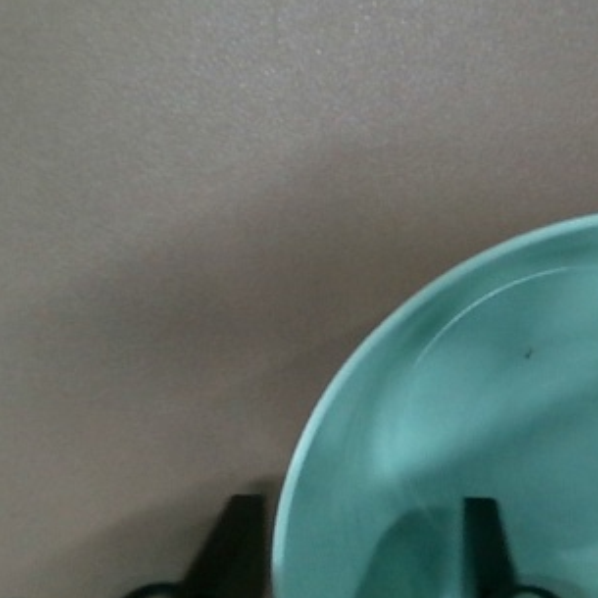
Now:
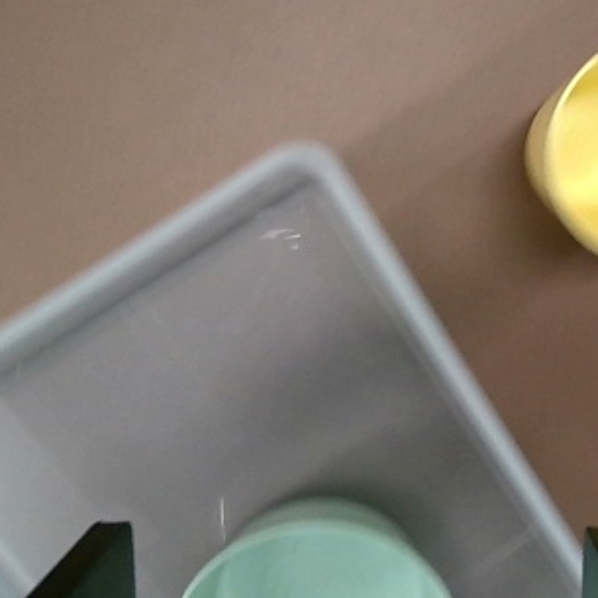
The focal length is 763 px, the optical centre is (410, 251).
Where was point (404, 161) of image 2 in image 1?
out of view
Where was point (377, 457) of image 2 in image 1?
out of view
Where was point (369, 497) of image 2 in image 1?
out of view
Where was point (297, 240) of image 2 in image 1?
out of view
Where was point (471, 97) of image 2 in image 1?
out of view
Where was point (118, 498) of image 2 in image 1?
out of view
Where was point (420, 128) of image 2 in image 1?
out of view
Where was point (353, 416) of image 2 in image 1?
out of view
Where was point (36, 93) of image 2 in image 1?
out of view
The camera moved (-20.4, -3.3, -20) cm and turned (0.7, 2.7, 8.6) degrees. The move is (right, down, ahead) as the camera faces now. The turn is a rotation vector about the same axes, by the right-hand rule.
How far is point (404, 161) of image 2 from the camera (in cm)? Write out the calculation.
Same point in image 1: out of view, so can't triangulate
Depth by eye ≈ 33.1 cm
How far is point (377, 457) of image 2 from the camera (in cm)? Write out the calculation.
Same point in image 1: out of view, so can't triangulate
Depth by eye ≈ 34.9 cm
